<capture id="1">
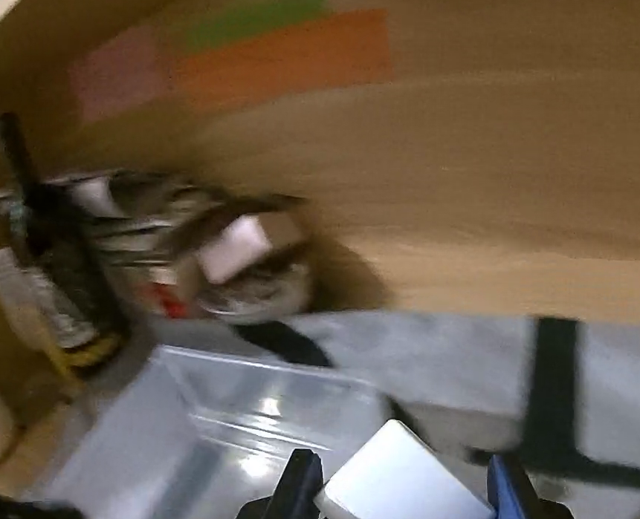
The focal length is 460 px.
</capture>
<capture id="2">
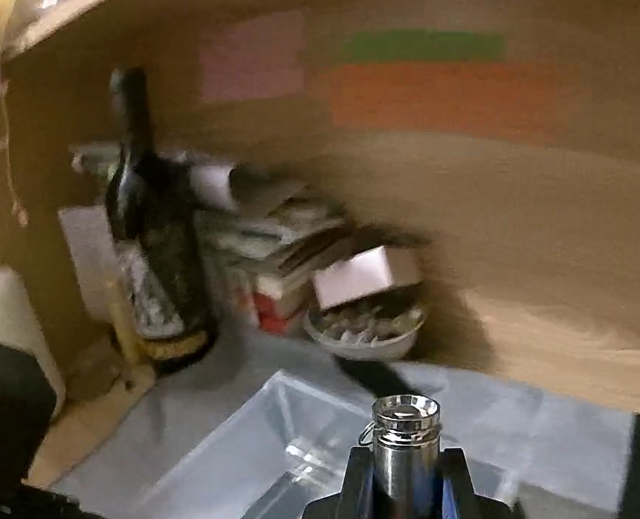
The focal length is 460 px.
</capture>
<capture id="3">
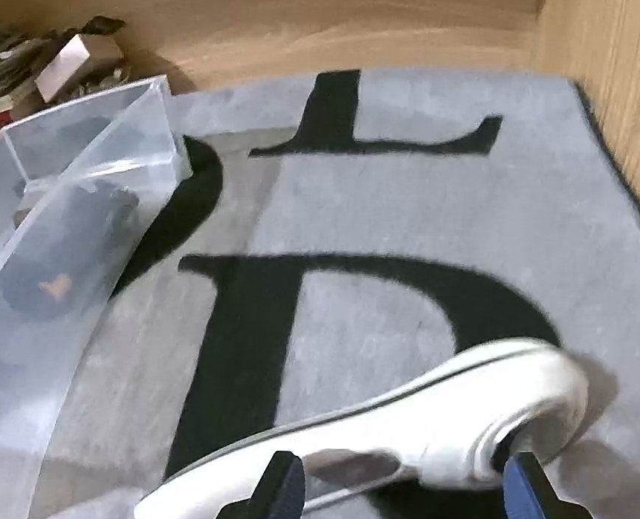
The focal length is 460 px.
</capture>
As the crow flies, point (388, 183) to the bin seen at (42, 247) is 192 mm.
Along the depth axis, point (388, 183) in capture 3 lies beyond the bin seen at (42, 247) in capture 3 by 92 mm.
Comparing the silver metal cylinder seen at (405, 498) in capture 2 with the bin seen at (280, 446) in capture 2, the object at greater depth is the bin.
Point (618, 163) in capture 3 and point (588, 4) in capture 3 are 135 mm apart.
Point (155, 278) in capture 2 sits 355 mm from the camera.
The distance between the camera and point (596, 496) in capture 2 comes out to 236 mm.
